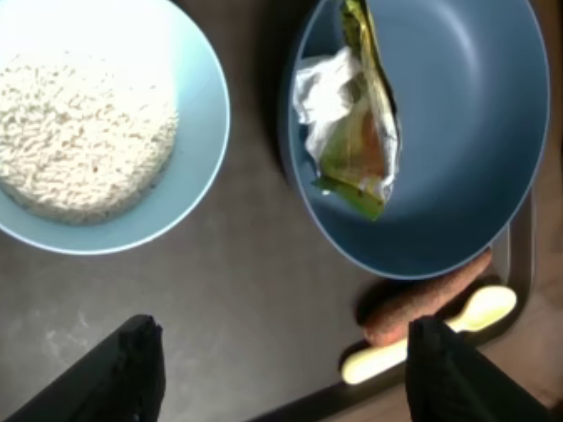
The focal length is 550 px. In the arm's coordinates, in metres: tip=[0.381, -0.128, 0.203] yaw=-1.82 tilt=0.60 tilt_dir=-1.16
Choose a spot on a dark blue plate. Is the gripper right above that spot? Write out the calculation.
Dark blue plate: pixel (464, 59)
Spot straight below the gripper: (90, 188)
Offset right in the picture: about 0.250 m
Offset up in the picture: about 0.071 m
Picture right, in the arm's axes = (cos(yaw), sin(yaw)) = (cos(-1.82), sin(-1.82)) = (-0.247, -0.969)
Picture up, in the arm's axes = (-sin(yaw), cos(yaw)) = (0.969, -0.247)
Move = offset right * picture right + offset up * picture up = 0.250 * (-0.247, -0.969) + 0.071 * (0.969, -0.247) = (0.007, -0.260) m
New position = tip + move = (0.381, -0.128) + (0.007, -0.260) = (0.388, -0.388) m
Length of the move = sqrt(0.007^2 + (-0.260)^2) = 0.260 m
Lined up (within 0.02 m)? 0.260 >= 0.02, so no
